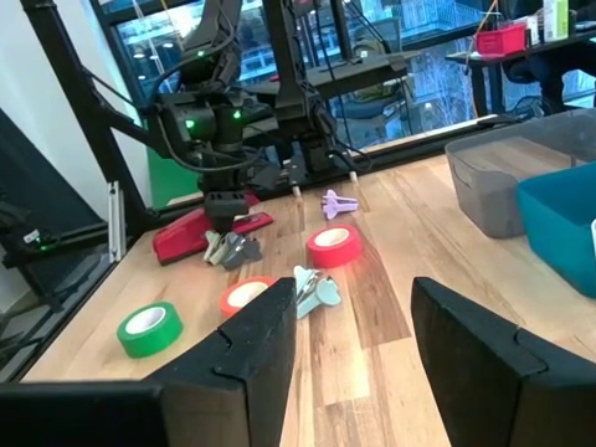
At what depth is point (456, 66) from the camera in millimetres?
3430

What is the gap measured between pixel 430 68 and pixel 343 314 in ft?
11.774

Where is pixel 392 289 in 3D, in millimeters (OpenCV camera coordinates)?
(97, 67, 400)

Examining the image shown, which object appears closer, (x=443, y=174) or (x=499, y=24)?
(x=443, y=174)

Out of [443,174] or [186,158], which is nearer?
[186,158]

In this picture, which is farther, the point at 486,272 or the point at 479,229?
the point at 479,229

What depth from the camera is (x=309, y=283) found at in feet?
1.349

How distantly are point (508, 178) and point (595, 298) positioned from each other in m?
0.143

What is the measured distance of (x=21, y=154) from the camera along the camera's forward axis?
3.022m

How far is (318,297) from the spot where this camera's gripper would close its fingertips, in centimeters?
29.6

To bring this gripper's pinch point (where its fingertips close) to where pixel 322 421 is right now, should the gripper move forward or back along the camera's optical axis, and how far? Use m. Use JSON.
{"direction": "forward", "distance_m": 0.175}

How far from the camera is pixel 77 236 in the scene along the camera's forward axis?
84.0cm

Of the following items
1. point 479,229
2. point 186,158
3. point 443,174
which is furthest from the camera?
point 443,174

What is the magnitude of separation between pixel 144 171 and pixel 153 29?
4.161ft

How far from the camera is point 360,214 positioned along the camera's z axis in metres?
0.590

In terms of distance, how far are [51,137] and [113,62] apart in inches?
34.38

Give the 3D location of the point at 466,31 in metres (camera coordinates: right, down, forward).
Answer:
(1.533, -1.748, 3.530)

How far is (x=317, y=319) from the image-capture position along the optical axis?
39.1 centimetres

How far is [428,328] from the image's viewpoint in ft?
0.293

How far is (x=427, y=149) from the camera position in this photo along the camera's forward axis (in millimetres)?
748

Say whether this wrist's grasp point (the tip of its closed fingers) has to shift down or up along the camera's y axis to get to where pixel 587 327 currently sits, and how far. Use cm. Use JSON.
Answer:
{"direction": "down", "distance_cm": 6.0}

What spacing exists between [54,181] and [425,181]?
11.150 ft

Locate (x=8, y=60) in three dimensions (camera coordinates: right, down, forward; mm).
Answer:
(-2205, -1244, 3152)

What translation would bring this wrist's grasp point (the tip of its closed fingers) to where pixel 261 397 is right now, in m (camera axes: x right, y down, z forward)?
(-0.023, 0.011, -0.040)

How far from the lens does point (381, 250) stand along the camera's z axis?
0.478m

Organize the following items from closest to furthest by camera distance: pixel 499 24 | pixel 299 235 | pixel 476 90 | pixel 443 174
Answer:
1. pixel 299 235
2. pixel 443 174
3. pixel 499 24
4. pixel 476 90
